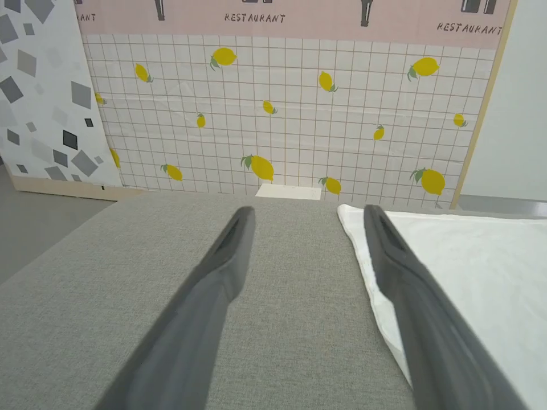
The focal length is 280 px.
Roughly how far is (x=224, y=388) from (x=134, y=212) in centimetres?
34.5

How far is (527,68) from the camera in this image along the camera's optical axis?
32.00 inches

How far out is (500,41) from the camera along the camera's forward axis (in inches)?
26.47

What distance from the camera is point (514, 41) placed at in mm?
785

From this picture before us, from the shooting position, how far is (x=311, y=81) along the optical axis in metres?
0.830

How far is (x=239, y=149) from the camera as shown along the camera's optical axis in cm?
99.3

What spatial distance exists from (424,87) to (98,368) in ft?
3.045

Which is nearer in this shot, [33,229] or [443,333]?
[443,333]

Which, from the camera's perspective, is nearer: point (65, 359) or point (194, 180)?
point (65, 359)

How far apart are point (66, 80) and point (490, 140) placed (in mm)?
1530

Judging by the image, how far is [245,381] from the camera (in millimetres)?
227

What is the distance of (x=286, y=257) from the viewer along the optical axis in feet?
1.141

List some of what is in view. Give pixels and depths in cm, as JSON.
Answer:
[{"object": "garment", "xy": [505, 285], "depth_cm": 28.4}, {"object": "lemon-patterned panel", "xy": [289, 114], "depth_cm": 89.3}]

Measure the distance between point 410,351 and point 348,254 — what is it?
27.8 cm

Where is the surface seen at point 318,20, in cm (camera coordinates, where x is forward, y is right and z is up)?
(74.6, 12.5, 51.7)

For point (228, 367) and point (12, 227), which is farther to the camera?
point (12, 227)

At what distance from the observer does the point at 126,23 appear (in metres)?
0.850

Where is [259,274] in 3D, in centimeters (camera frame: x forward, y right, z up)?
(32.6, -1.6, -7.9)
